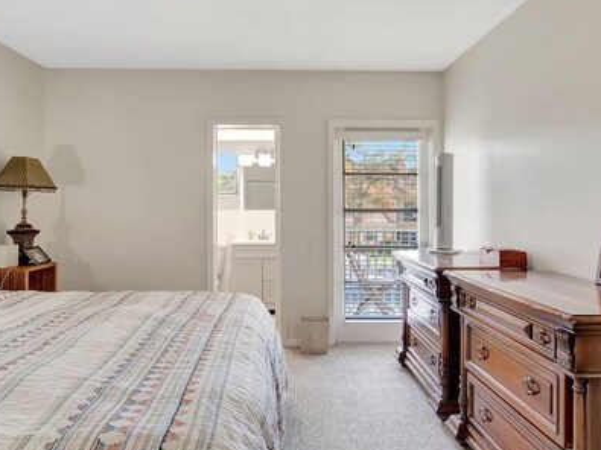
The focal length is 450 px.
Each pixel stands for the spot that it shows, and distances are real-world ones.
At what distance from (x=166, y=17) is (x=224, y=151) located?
3.00 m

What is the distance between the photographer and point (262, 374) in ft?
5.81

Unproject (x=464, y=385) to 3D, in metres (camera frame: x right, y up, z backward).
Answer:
(0.90, -0.88, -2.49)

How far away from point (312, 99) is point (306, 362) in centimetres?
232

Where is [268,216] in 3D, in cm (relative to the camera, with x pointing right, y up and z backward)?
(-43, 12, -598)

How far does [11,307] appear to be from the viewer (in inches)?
96.3

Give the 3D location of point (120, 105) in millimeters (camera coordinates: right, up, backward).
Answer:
(-1625, 1084, -4014)

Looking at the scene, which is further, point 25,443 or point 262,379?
point 262,379

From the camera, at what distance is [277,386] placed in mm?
2285

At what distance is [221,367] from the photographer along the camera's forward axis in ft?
5.29

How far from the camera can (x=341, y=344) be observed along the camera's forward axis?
420 cm

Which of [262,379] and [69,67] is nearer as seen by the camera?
[262,379]

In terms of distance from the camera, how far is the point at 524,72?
8.91ft

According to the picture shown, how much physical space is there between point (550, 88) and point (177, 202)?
119 inches

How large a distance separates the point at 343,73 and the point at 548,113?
205 cm

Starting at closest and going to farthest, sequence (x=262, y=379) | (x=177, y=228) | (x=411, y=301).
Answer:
(x=262, y=379) → (x=411, y=301) → (x=177, y=228)

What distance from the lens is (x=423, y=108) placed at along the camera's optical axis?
4.13 metres

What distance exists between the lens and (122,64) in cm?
390

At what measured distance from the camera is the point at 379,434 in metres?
2.58

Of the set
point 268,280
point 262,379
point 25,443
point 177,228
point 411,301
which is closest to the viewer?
point 25,443

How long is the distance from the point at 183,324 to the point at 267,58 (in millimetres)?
2469

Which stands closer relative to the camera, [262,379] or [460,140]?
[262,379]

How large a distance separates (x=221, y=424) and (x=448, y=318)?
1847 mm
